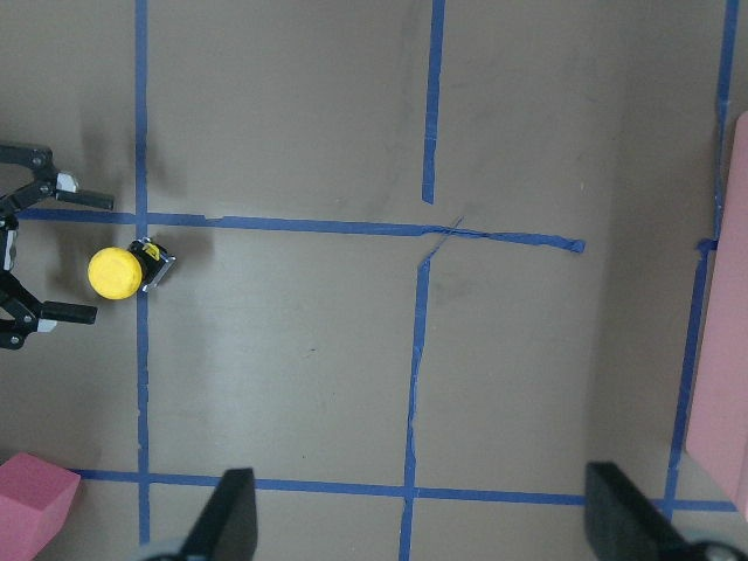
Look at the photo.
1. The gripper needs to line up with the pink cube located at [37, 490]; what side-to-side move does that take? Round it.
Left: 30 cm
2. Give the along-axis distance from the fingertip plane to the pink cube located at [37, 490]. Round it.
28 cm
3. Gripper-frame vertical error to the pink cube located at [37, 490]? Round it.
Down: 15 cm
